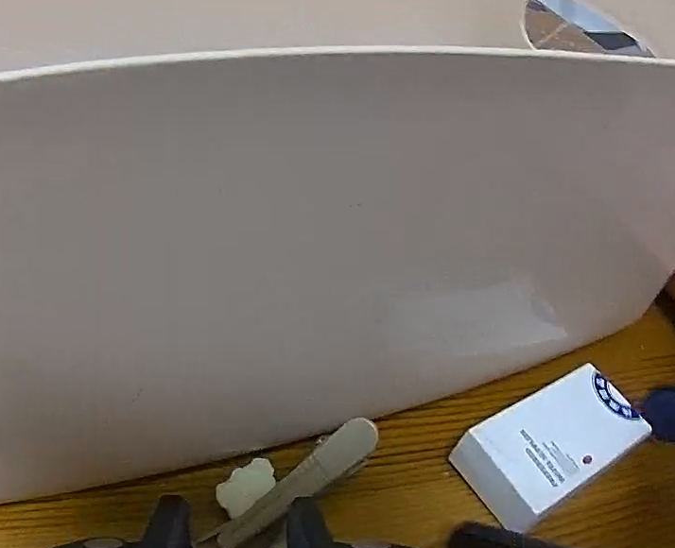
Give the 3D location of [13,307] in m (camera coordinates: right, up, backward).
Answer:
(-0.050, -0.005, -0.101)

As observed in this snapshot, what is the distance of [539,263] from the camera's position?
0.163 m

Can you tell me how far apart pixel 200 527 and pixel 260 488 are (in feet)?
0.058

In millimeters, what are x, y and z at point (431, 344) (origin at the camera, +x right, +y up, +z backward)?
(23, -17, -168)

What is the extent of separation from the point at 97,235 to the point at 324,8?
9.46 inches

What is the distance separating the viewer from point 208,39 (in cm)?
29.1

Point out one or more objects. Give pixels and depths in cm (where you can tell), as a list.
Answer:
- large beige basket [201, 258]: 11.1 cm
- beige hair clip [286, 485]

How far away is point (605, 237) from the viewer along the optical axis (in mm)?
170

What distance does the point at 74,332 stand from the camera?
0.363ft

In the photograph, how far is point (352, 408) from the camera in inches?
6.96

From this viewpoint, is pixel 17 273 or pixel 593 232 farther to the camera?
pixel 593 232

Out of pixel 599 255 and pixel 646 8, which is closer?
pixel 599 255

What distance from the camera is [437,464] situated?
7.38 inches

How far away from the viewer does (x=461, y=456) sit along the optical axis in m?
0.184

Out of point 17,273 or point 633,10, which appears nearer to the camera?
point 17,273

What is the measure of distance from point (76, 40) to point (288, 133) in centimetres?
20.3

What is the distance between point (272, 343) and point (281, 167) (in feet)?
0.151

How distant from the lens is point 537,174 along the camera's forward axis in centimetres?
13.5
